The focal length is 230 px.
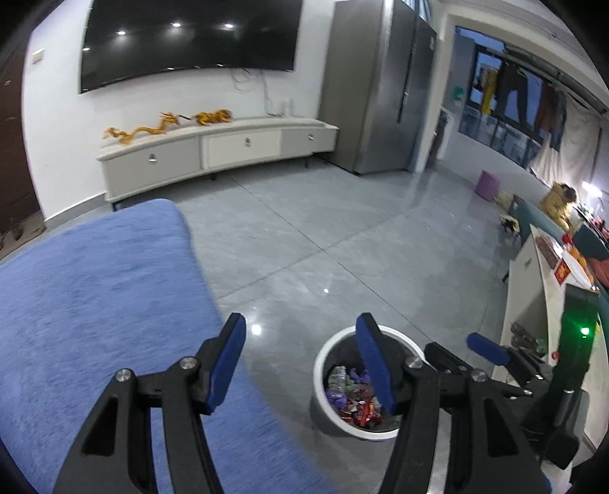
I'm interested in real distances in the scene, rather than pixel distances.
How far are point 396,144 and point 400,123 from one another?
0.236m

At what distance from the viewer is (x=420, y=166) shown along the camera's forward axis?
7.989 ft

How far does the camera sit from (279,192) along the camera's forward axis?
1.515 meters

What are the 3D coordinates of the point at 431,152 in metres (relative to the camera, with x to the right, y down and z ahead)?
(1.901, -1.504, 2.786)

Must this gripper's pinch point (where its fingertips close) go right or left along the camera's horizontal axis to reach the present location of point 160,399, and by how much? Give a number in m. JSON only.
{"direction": "left", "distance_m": 0.050}

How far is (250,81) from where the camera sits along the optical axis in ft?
4.504

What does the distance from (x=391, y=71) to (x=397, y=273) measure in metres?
1.633

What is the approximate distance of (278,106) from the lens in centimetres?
165.6

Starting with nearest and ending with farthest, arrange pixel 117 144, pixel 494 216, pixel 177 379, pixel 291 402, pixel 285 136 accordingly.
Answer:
pixel 177 379 < pixel 291 402 < pixel 117 144 < pixel 285 136 < pixel 494 216

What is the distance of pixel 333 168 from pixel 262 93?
928 millimetres

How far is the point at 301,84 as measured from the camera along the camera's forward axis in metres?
1.634

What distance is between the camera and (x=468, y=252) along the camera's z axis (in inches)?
51.06

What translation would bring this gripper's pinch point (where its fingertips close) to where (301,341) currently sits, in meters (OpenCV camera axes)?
(0.001, 0.243, 0.590)

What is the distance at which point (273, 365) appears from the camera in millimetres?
643

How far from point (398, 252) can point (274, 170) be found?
3.943 feet

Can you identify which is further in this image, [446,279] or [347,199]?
[347,199]

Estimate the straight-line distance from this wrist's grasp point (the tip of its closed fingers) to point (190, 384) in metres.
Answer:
0.076

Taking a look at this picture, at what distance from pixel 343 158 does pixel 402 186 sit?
616 millimetres

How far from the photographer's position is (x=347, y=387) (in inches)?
19.98

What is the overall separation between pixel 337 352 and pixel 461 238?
58.87 inches

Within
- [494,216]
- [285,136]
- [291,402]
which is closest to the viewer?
[291,402]

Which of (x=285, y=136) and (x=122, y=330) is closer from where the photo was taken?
(x=122, y=330)

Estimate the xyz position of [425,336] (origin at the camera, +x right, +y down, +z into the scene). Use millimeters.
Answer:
(481, 312, 775)

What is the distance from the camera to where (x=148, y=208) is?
34.6 centimetres

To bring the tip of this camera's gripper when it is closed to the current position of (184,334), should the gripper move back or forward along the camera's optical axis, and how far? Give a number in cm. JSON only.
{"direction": "forward", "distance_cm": 6.4}

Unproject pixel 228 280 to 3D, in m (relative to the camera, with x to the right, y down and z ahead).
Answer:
(-0.282, 0.096, 0.879)

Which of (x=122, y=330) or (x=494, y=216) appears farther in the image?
(x=494, y=216)
